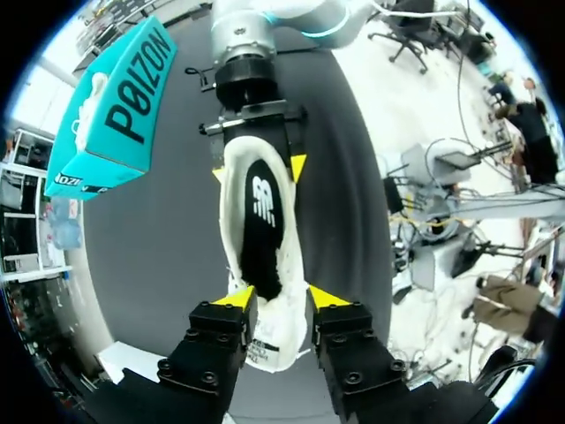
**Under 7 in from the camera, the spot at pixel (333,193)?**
no

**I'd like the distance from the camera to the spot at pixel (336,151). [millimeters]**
The distance from the camera to the spot at pixel (336,151) is 270 mm.

